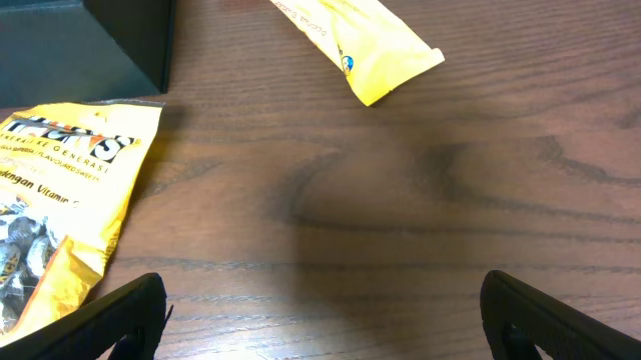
Q: How far off is the small yellow packet at (x=362, y=45) from the hand's fingertips?
[1] 0.267 metres
[2] 0.056 metres
[3] 0.159 metres
[4] 0.094 metres
A: 3
Q: I'd like the distance from the camera to the nut packet at (x=60, y=200).
[1] 0.108 metres
[2] 0.175 metres
[3] 0.284 metres
A: 2
Q: The gripper needs to line up with the nut packet at (x=60, y=200); what side-to-side move does that take?
[1] 0.140 metres right
[2] 0.140 metres left
A: 2
